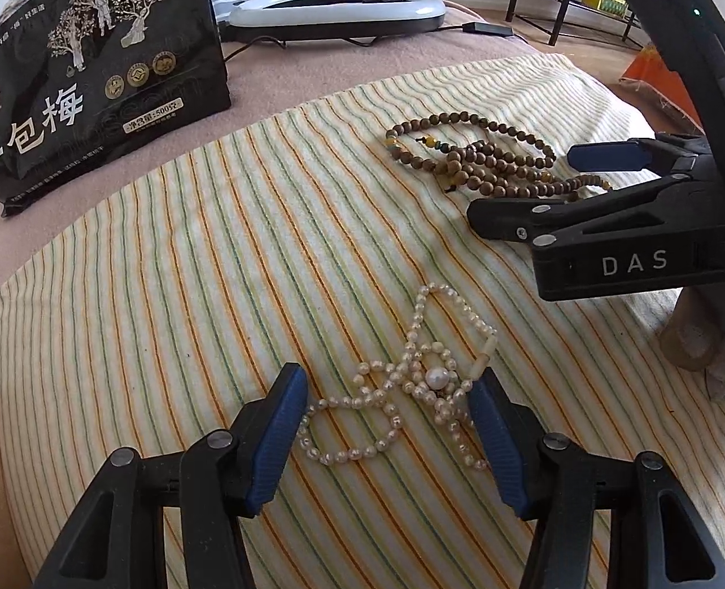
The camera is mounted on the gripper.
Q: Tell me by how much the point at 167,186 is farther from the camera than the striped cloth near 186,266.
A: Looks like 2.5 centimeters.
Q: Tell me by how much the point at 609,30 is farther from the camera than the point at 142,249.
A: Looks like 132.7 centimeters.
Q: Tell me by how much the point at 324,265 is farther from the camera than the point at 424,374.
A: Looks like 2.1 centimeters.
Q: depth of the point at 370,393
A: Roughly 11.7 centimeters from the viewpoint.
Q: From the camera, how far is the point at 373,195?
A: The depth is 16.1 centimeters.
